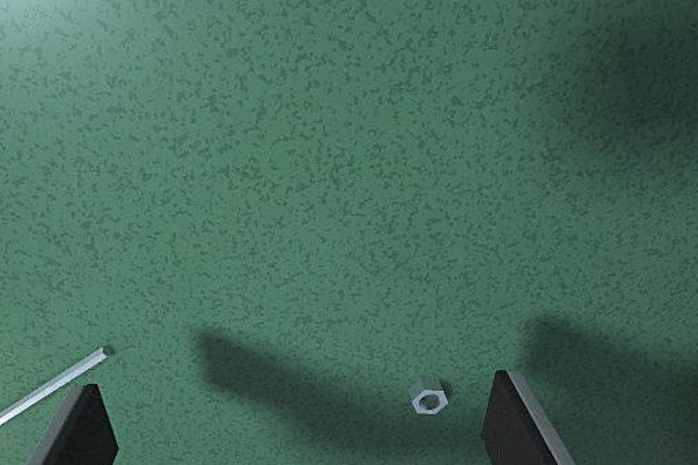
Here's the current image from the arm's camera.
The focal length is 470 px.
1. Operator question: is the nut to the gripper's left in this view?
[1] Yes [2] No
[2]
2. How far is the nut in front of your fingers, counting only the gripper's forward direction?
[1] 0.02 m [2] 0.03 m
[2]
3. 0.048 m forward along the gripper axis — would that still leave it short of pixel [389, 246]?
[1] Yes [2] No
[2]
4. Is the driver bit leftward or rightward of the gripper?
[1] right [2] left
[2]
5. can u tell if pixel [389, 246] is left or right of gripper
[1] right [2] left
[1]
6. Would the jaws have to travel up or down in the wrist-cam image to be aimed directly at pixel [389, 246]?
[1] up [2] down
[1]
